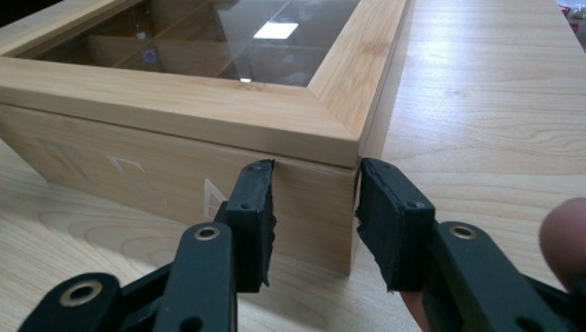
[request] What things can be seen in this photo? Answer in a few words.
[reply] Wooden box with clear lid, black gripper, table, fingertip
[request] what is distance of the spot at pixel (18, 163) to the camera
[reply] By my estimate, the spot at pixel (18, 163) is 24.3 cm from the camera.
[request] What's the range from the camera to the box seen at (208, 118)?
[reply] The box seen at (208, 118) is at a depth of 9.2 cm.
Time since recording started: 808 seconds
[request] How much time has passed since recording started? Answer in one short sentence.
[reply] 808 seconds have passed since recording started.
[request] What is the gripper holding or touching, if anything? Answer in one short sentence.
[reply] The gripper's jaws are at the corner of a wooden box, but it isn't clear whether they are touching it.
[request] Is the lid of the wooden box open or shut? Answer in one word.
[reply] Shut
